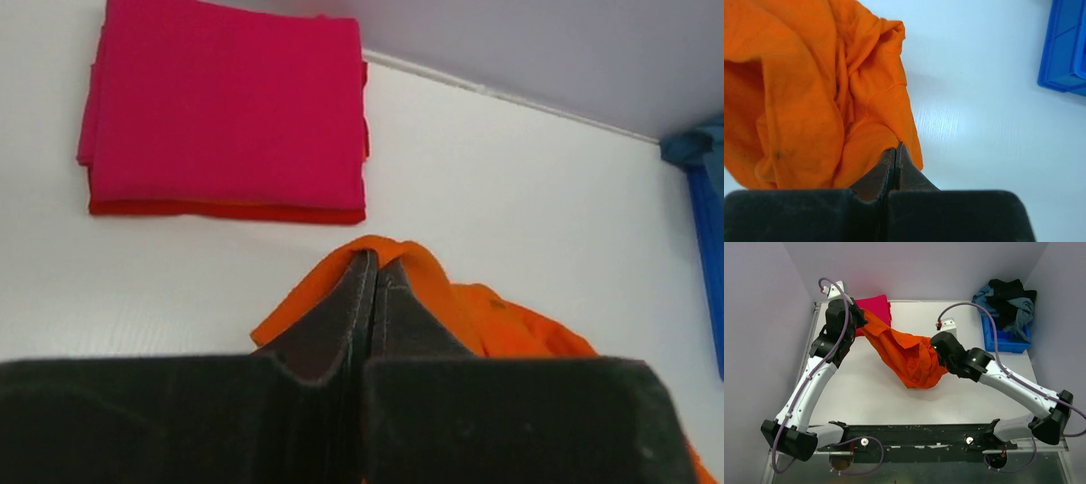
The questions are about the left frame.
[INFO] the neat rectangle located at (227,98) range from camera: 483 mm
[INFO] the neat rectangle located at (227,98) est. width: 256 mm
